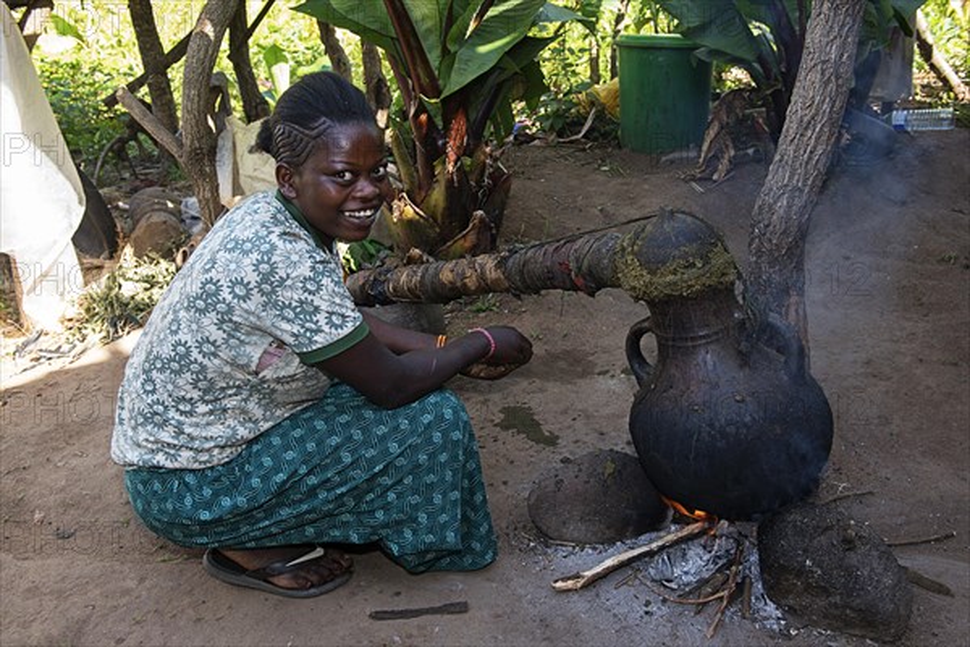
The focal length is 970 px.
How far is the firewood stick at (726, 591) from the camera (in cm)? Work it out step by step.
Endpoints: (741, 543), (709, 638)
Real size ~ 26.9 cm
Size in the image = sqrt((741 - 709)**2 + (638 - 543)**2) = 100 px
Distance = focal length * real size / size in the image = 970 * 26.9 / 100 = 260.9 cm
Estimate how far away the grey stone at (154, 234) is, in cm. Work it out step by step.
Endpoints: (129, 236), (185, 235)
Real size ~ 32.9 cm
Size in the image = sqrt((185 - 129)**2 + (236 - 235)**2) = 56 px
Distance = focal length * real size / size in the image = 970 * 32.9 / 56 = 569.9 cm
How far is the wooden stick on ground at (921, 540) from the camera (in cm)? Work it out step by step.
Endpoints: (888, 545), (956, 535)
Real size ~ 21.3 cm
Size in the image = sqrt((956 - 888)**2 + (545 - 535)**2) = 69 px
Distance = focal length * real size / size in the image = 970 * 21.3 / 69 = 299.4 cm
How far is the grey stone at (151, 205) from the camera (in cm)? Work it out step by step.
Endpoints: (128, 209), (180, 209)
Real size ~ 33.1 cm
Size in the image = 180 - 128 = 52 px
Distance = focal length * real size / size in the image = 970 * 33.1 / 52 = 617.4 cm
